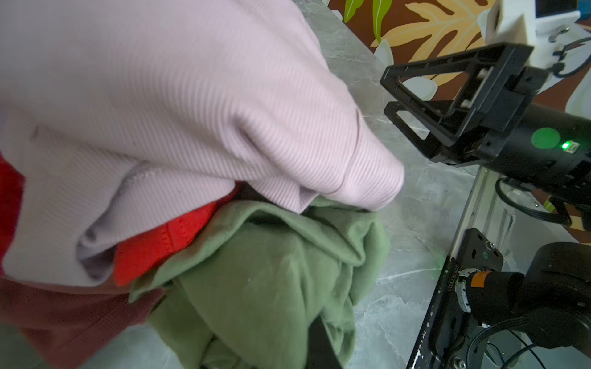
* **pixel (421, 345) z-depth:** 26 cm
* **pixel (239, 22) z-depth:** 7 cm
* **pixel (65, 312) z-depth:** 15 cm
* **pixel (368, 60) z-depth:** 42 cm
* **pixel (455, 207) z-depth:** 37 cm
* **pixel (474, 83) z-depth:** 15 cm
